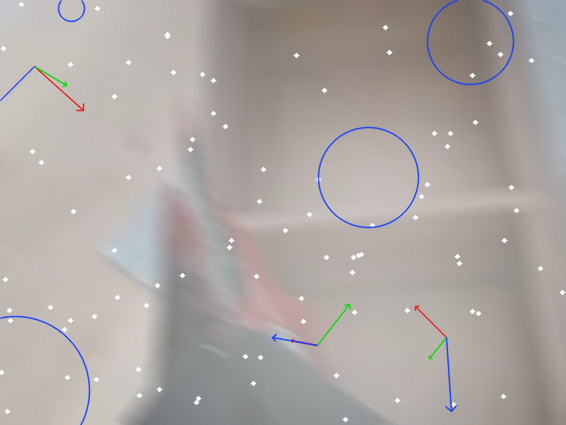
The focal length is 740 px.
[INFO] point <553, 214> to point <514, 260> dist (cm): 2.4
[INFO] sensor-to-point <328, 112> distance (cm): 23.3
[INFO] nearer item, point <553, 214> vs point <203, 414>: point <203, 414>
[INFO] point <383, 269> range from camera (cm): 19.0
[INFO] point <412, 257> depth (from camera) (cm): 18.2
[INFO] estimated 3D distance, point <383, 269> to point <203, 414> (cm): 11.8
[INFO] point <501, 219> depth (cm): 16.5
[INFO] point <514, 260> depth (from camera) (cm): 17.9
